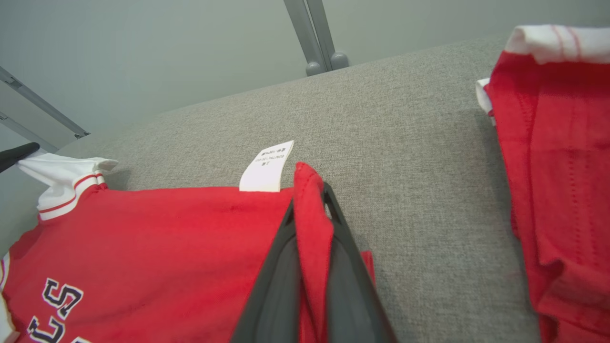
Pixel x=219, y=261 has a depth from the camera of 13.6 centimeters.
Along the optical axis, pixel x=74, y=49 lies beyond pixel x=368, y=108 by 37.1 centimeters.
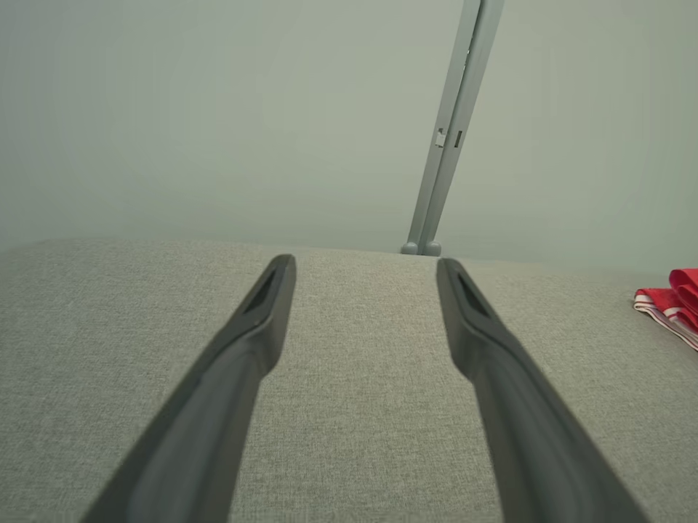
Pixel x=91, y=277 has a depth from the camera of 32.9 centimeters.
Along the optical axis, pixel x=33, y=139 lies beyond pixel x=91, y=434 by 30.9 centimeters.
